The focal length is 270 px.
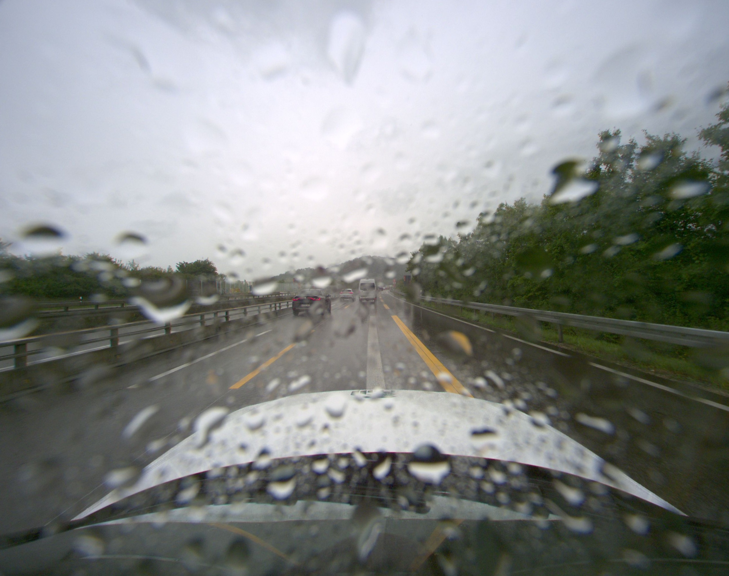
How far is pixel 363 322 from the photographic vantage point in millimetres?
28510

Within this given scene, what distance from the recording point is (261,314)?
13.2 meters

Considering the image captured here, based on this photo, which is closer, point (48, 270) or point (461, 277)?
point (461, 277)

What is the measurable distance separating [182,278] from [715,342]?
64.2m

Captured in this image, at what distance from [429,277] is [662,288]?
32738 millimetres

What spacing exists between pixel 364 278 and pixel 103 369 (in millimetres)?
23798

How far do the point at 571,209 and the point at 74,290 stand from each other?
51134 mm

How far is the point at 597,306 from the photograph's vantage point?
34.4ft

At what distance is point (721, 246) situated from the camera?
25.4ft

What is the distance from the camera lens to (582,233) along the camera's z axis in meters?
11.2

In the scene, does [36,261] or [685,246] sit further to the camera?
[36,261]

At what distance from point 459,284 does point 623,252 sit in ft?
63.5

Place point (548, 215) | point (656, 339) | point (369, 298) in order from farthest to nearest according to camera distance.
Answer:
point (369, 298) → point (548, 215) → point (656, 339)

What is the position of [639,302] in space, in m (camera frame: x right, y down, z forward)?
(8.77, 0.53, 8.87)

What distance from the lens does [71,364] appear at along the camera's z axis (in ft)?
15.8

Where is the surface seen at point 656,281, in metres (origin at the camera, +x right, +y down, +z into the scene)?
(8.54, -0.13, 8.14)

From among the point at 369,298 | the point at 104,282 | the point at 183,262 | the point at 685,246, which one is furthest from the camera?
the point at 183,262

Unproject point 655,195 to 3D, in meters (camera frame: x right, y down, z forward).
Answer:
(8.95, -2.82, 8.55)

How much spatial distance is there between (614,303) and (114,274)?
59.3 m

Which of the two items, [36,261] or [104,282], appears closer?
[36,261]

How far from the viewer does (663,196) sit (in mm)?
8340

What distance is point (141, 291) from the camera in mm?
44319

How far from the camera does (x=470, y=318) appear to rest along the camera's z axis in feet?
43.4
